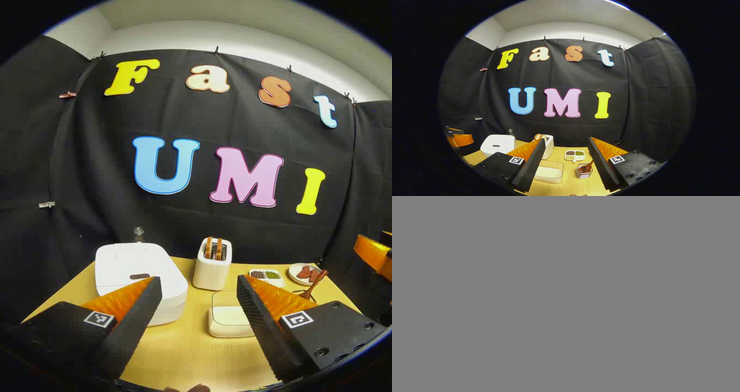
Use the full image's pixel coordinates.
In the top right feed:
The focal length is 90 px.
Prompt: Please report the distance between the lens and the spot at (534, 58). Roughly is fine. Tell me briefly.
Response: The depth of the spot at (534, 58) is 81 centimetres.

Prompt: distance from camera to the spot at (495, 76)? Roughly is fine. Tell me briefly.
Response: The camera sees the spot at (495, 76) at a depth of 73 centimetres.

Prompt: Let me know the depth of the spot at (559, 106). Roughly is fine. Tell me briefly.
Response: The distance between the lens and the spot at (559, 106) is 82 centimetres.

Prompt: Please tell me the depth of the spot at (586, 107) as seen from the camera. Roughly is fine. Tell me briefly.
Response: The range from the camera to the spot at (586, 107) is 83 centimetres.

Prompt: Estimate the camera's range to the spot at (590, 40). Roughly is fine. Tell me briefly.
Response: The spot at (590, 40) lies at roughly 90 centimetres from the camera.

